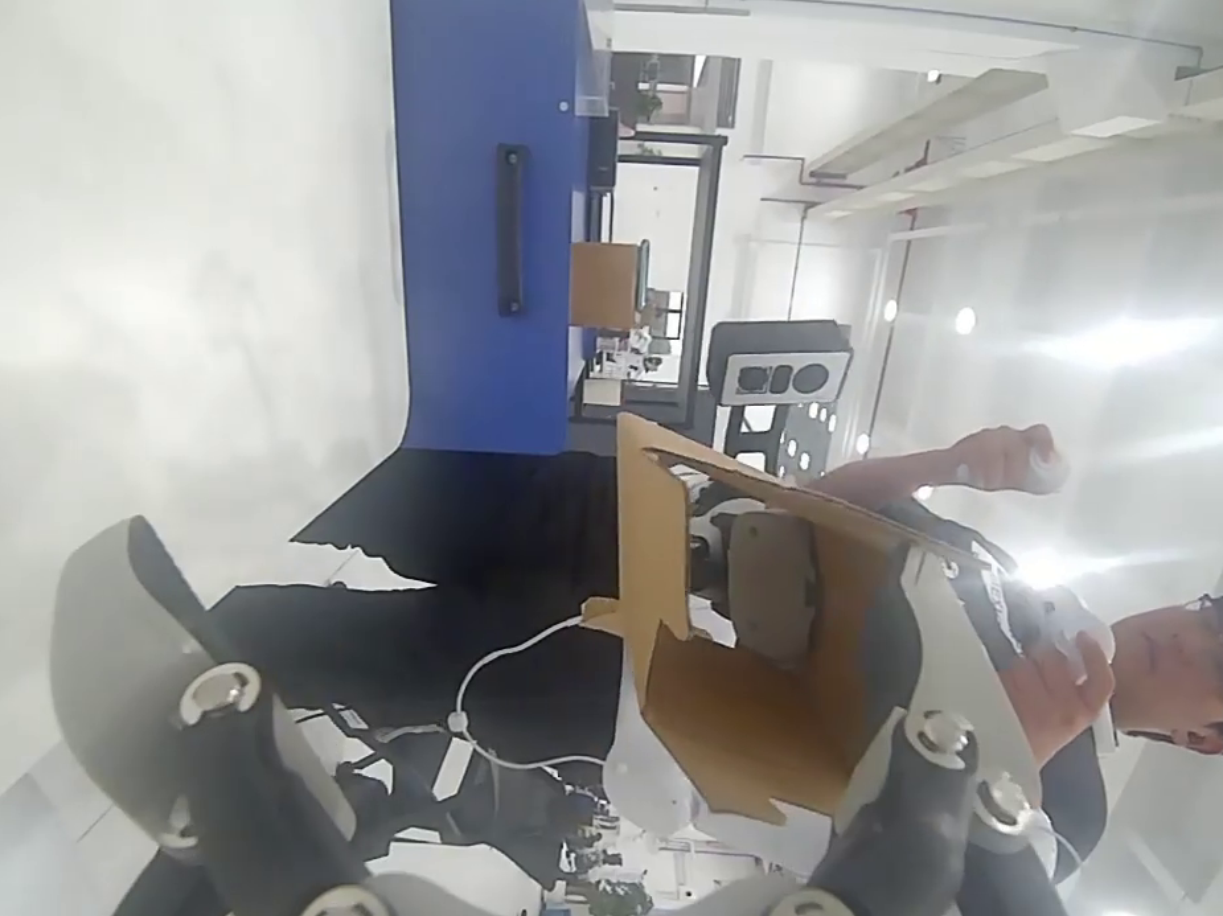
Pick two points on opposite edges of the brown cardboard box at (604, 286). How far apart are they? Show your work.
Physical size ≈ 8.3 cm
Edge pixels: (603, 328), (607, 243)
Size in pixels = √((607 - 603)² + (328 - 243)²) = 85 px
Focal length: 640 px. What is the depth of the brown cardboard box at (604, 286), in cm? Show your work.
Distance from the camera = focal length · physical size / size in pixels = 640 · 8.3 / 85 = 62.5 cm
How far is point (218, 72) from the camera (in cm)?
29.2
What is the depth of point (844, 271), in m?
7.221
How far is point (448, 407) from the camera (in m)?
0.613
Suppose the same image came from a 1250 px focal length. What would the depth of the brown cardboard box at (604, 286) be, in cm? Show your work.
Distance from the camera = focal length · physical size / size in pixels = 1250 · 8.3 / 85 = 122.1 cm
